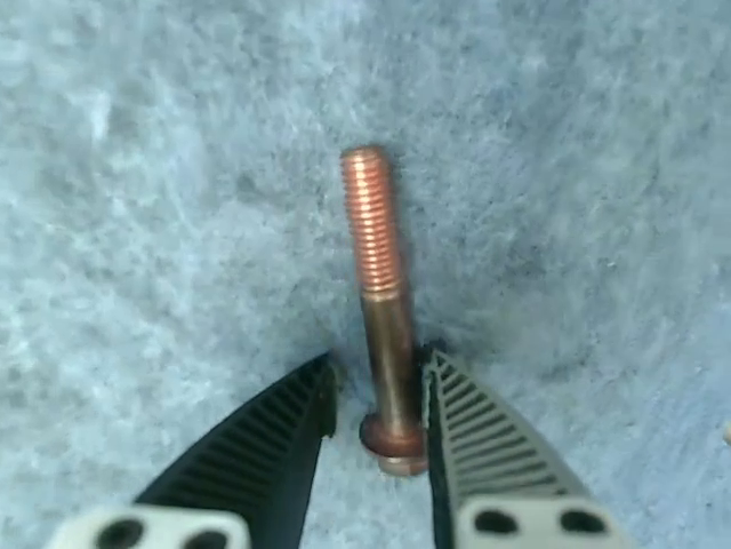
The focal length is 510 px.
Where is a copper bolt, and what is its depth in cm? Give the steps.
Pixel: (383, 297)
Opposite edges: (363, 147), (396, 473)
Size in the image = sqrt((396 - 363)^2 + (473 - 147)^2) = 328 px
Physical size: about 7.2 cm
Distance from the camera = focal length * physical size / size in the image = 510 * 7.2 / 328 = 11.2 cm
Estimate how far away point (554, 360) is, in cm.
14.2
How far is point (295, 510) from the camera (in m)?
0.095
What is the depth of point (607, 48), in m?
0.107
